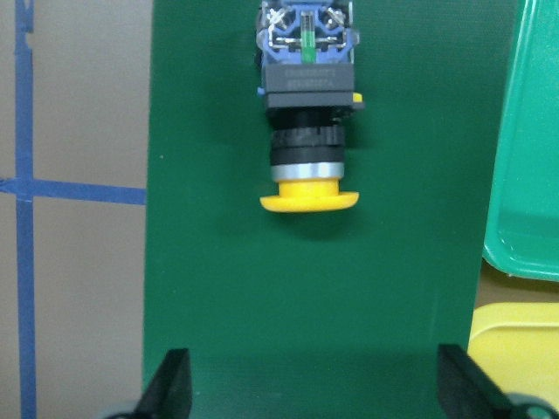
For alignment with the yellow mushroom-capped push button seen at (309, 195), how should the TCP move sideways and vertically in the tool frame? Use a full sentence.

To aim the arm at the yellow mushroom-capped push button seen at (309, 195), jog it 1 millimeter to the left and 63 millimeters up.

